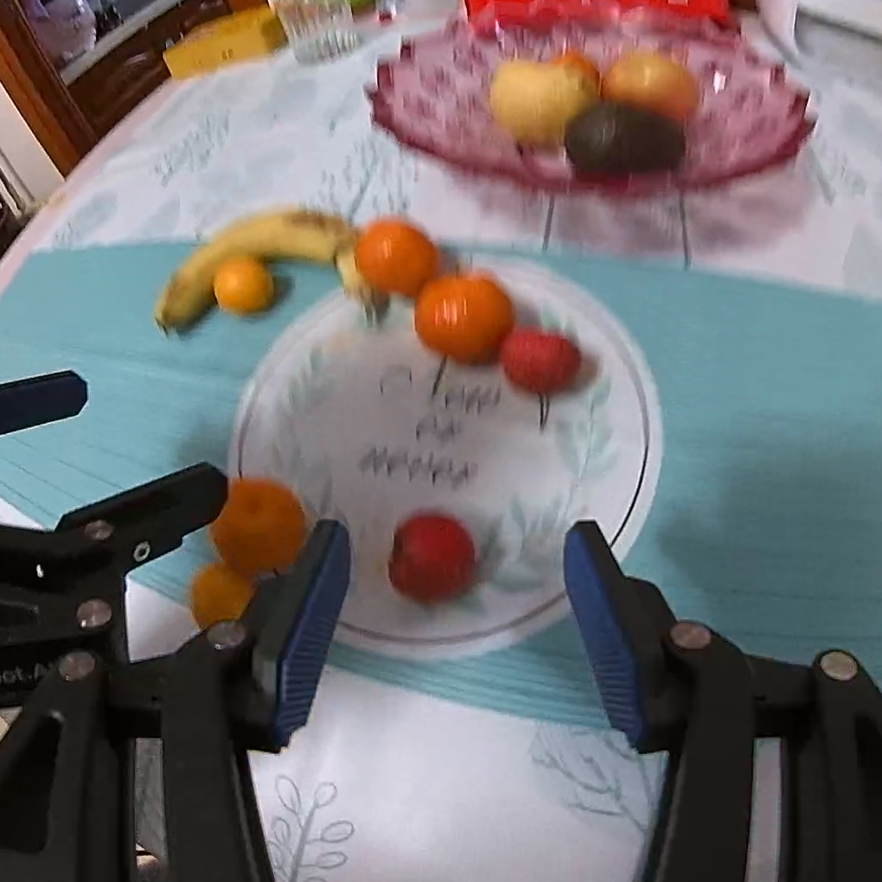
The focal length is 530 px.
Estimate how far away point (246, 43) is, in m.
0.53
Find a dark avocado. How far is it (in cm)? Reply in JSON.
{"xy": [615, 140], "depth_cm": 26.0}
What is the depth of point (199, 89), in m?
0.53
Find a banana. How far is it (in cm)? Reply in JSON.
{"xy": [278, 234], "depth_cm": 28.8}
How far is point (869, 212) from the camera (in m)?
0.27
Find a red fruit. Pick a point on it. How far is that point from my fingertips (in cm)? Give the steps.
Where the fingertips would meet: pixel (460, 539), depth ≈ 12.9 cm
Red fruit: pixel (432, 565), depth ≈ 17.8 cm
Ahead = object depth − fingertip depth = 17.8 − 12.9 = 4.9 cm
Right of the fingertips ≈ -0.9 cm
Down from the fingertips ≈ 2.3 cm
Distance = √(ahead² + right² + down²) = √(4.9² + (-0.9)² + 2.3²) = 5.5 cm
